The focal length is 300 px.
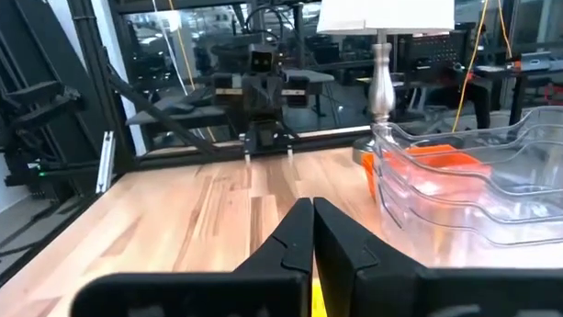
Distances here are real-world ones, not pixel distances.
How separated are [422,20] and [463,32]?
2.271 meters

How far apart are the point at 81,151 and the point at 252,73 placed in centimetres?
300.0

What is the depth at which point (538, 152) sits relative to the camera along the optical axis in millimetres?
402

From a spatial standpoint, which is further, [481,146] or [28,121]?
[28,121]

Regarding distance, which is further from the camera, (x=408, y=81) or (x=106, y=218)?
(x=408, y=81)

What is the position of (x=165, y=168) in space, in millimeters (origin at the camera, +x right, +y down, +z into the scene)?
(-288, 25, 738)

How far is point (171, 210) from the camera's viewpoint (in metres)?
0.527

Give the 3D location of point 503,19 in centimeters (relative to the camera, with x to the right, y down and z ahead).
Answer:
(234.7, -146.6, 309.2)

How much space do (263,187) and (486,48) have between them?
11.678 feet

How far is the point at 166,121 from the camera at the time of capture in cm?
73.4

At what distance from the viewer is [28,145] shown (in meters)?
0.742

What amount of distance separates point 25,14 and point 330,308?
352.5 centimetres

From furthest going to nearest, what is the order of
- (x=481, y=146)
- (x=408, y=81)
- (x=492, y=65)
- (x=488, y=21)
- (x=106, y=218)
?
(x=488, y=21)
(x=492, y=65)
(x=408, y=81)
(x=106, y=218)
(x=481, y=146)

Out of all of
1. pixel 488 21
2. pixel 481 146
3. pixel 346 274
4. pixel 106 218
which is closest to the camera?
pixel 346 274

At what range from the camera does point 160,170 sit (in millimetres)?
735

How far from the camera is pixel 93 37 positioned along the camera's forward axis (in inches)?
25.50

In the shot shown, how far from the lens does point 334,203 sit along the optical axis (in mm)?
495

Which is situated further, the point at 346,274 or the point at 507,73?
the point at 507,73

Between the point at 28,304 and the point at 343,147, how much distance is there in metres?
0.648

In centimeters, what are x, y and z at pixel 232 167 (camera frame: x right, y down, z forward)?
(-11.4, 2.2, 69.9)

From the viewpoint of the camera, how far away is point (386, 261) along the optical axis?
6.1cm

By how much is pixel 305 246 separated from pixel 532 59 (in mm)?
3387

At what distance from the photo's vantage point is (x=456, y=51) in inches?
89.91
